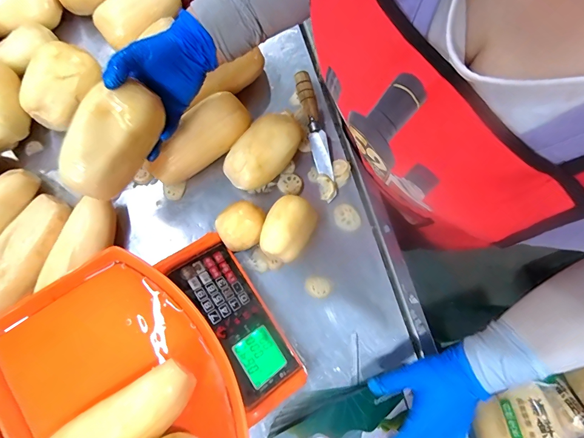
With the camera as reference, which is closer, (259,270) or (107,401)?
(107,401)

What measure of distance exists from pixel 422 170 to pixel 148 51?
12.44 inches

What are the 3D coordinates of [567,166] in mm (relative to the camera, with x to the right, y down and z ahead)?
(145, -28, 175)

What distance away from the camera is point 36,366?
0.376 m

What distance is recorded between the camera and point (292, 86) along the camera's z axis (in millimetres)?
553

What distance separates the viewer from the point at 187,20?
39.0 centimetres

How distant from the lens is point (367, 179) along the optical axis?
0.507 m

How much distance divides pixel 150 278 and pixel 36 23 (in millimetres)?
455

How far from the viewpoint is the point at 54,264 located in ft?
1.491

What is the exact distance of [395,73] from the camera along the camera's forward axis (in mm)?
221

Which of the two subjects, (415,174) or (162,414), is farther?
(162,414)

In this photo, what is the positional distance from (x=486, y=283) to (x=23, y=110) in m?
1.511

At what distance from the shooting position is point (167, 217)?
518 millimetres

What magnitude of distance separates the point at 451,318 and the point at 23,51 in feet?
4.841

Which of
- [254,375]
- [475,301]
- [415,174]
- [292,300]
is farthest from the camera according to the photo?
[475,301]

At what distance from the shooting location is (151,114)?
0.393m

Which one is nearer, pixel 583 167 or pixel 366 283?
pixel 583 167

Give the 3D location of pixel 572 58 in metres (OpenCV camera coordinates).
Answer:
(0.132, -0.076, 0.157)

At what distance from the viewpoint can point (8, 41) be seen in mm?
519

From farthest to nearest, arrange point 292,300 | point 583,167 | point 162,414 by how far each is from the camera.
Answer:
1. point 292,300
2. point 162,414
3. point 583,167

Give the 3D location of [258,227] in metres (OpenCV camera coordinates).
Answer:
(-0.046, 0.012, 0.469)

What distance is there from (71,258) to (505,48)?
510 mm

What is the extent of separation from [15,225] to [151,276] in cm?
23.7
